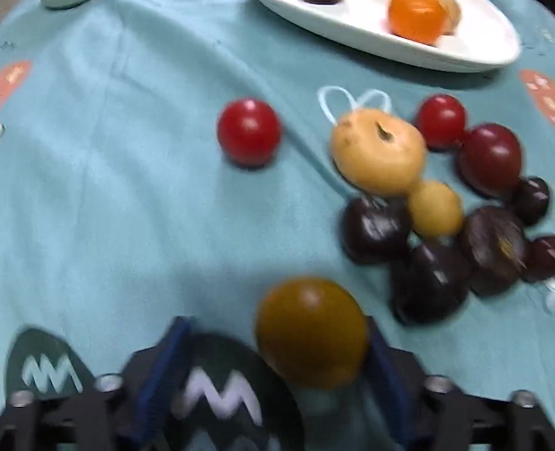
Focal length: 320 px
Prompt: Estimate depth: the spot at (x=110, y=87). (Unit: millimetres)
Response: 174 millimetres

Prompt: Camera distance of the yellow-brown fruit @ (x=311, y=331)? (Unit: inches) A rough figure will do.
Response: 4 inches

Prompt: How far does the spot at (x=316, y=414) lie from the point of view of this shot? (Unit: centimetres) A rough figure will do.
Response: 11 centimetres

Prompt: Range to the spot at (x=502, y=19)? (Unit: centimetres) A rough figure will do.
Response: 20 centimetres

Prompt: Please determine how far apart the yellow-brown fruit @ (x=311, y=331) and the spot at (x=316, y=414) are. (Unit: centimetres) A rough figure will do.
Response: 4 centimetres

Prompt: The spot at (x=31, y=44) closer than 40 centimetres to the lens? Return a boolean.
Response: true

